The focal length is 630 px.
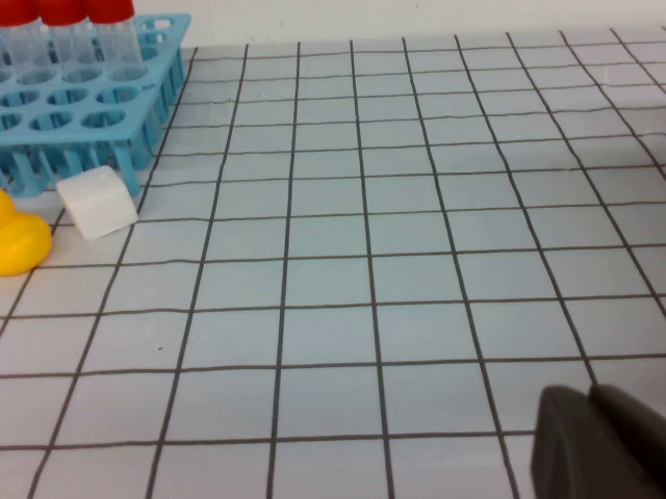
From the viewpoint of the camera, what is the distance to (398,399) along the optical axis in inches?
9.69

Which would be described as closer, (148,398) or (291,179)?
(148,398)

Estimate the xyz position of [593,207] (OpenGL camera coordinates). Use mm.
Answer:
(142, 26, -334)

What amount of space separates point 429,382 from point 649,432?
0.530 ft

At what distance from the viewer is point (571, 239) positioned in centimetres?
31.5

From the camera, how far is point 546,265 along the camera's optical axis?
0.302 metres

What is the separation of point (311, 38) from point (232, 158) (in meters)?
0.169

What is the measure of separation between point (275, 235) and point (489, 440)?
0.148 metres

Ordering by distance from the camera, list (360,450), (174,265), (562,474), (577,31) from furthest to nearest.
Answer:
(577,31)
(174,265)
(360,450)
(562,474)

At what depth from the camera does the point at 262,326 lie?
0.908 ft

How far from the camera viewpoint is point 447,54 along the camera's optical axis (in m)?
0.474

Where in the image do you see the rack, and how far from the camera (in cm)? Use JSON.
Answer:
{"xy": [88, 115], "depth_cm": 33.6}

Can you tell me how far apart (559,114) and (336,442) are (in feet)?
0.909

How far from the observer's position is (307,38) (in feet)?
1.627

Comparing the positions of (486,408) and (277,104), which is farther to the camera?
(277,104)

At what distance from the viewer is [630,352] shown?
26.2cm

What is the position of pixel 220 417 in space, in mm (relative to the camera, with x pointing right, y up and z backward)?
(-40, -62, -242)

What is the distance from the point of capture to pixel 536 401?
0.802 ft
